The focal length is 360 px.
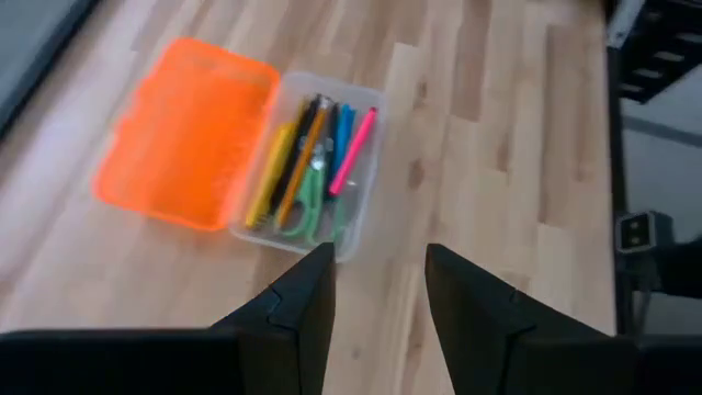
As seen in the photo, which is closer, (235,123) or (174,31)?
(235,123)

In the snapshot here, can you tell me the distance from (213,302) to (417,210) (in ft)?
0.809

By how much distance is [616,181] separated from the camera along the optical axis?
470 millimetres

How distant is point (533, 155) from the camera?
471 millimetres

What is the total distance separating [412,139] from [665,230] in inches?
11.74

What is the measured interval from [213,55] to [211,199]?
18.0cm

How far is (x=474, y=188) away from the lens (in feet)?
1.455

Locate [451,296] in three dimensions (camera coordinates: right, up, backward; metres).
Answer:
(0.023, -0.023, -0.084)

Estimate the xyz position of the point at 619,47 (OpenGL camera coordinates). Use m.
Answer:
(0.416, 0.239, -0.550)

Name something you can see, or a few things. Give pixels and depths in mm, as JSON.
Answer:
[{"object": "green-handled scissors", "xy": [309, 206], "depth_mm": 389}]

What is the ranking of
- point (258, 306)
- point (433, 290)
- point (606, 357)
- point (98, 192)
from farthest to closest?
point (98, 192) > point (433, 290) > point (258, 306) > point (606, 357)

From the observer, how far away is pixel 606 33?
572 millimetres

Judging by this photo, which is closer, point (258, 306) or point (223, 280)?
point (258, 306)

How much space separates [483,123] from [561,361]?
0.476 metres

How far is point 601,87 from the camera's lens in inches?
20.86

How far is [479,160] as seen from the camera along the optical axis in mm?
459

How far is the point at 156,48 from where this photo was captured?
470mm

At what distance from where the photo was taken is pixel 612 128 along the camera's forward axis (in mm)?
503
